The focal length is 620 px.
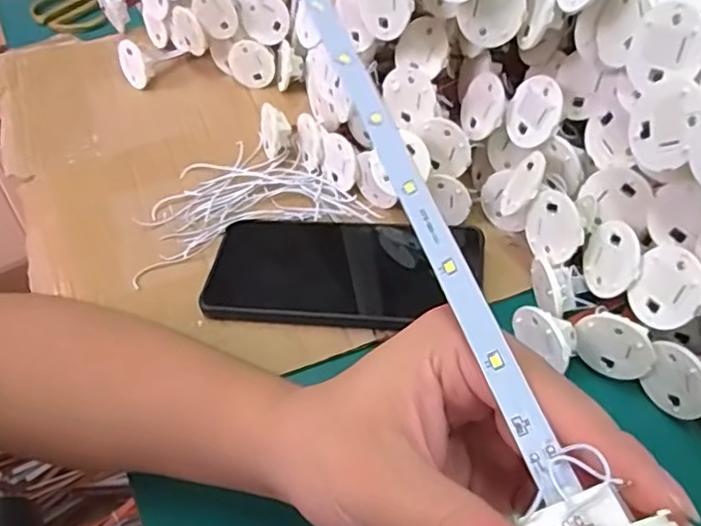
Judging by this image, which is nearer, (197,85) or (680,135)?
(680,135)

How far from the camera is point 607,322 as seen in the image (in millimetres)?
303

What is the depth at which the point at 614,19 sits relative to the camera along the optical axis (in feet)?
1.064

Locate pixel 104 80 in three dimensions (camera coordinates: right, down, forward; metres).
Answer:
(-0.217, -0.159, 0.562)

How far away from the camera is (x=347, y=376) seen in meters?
0.206

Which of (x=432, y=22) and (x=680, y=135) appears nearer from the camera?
(x=680, y=135)

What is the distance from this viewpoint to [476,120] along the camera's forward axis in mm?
390

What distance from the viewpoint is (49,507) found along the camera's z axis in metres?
1.002

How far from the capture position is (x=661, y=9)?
11.30 inches

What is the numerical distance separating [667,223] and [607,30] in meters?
0.103

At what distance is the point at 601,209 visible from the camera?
1.099 ft

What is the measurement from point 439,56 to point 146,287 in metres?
0.231

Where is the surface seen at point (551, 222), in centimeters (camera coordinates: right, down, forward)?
(10.8, -2.1, 34.1)

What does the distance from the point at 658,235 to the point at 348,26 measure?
23.0cm

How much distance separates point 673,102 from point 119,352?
0.268m

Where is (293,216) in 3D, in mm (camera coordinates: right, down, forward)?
(-38, -30, 416)

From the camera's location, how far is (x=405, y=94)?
1.299ft

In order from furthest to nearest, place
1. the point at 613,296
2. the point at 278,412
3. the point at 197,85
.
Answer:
the point at 197,85 → the point at 613,296 → the point at 278,412

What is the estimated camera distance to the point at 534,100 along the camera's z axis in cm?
36.4

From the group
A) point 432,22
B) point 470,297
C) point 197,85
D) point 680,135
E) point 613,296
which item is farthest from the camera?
point 197,85

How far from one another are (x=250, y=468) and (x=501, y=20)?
0.274 m

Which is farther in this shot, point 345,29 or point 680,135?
point 345,29

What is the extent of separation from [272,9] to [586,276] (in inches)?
13.07
